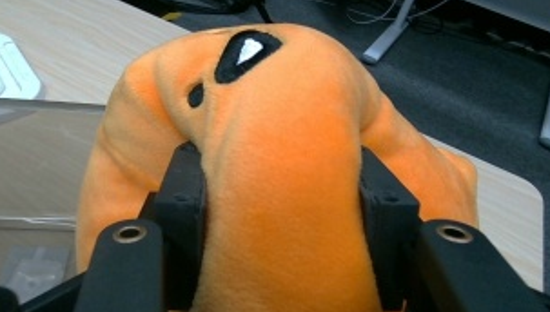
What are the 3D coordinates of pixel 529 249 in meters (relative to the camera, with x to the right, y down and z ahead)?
(0.261, 0.097, 0.438)

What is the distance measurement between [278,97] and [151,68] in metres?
0.038

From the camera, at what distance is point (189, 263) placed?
0.074 m

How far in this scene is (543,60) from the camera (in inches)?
82.08

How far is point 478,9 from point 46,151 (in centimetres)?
229.0

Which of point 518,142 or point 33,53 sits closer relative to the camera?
point 33,53

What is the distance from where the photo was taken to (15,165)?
30.1 centimetres

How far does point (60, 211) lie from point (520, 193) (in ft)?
1.648

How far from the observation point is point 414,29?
6.750ft

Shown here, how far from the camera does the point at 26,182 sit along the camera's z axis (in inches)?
12.42

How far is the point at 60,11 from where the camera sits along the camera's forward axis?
1.832ft

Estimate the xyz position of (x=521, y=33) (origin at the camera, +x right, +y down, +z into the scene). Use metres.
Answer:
(1.237, -0.620, 2.092)

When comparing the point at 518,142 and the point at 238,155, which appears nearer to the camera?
the point at 238,155

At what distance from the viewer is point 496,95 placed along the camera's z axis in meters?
1.794

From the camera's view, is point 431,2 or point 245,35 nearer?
point 245,35

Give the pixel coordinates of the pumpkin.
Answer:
[278,171]

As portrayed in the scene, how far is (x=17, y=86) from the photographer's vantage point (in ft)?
1.439

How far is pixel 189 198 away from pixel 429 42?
2.153 metres
